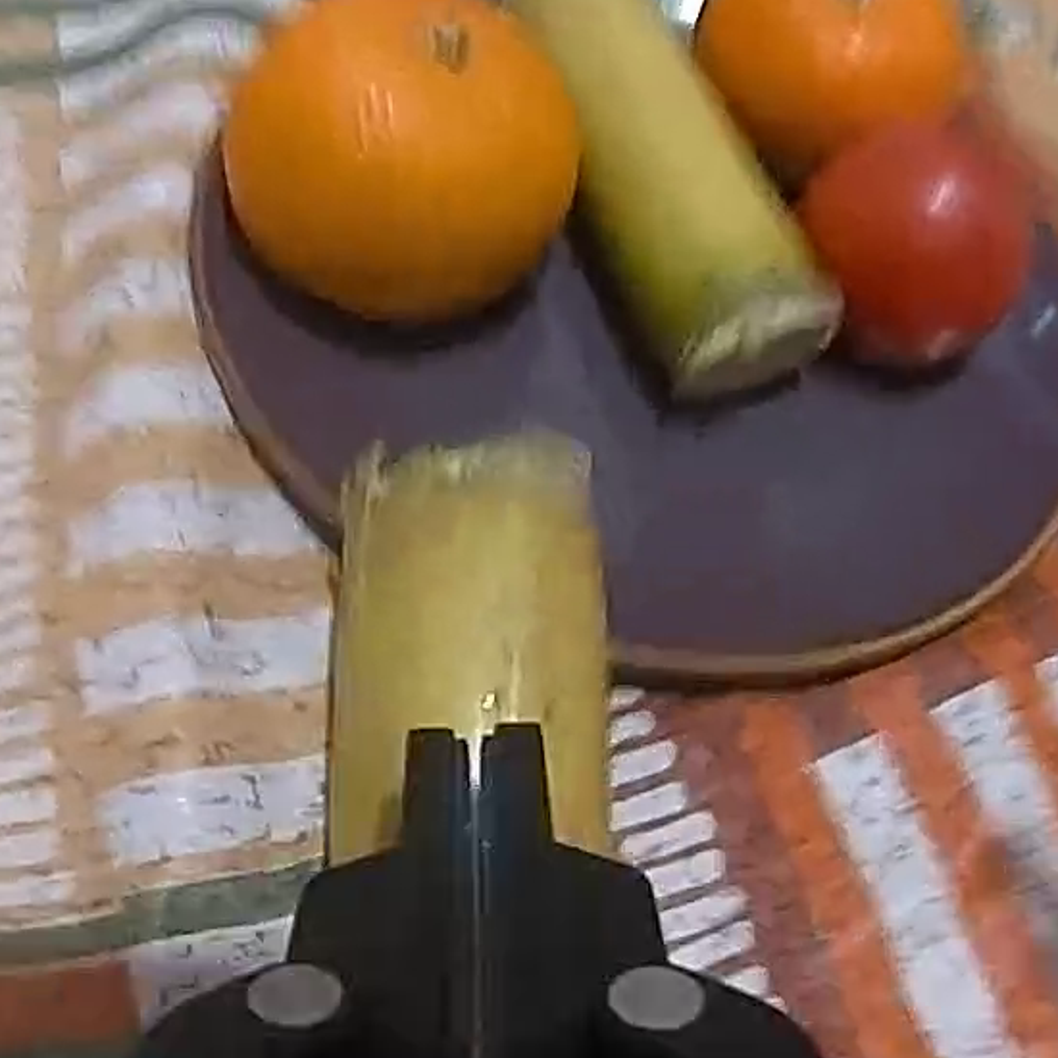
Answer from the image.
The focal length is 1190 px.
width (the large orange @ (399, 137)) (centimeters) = 6.2
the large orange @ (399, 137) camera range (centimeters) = 19.6
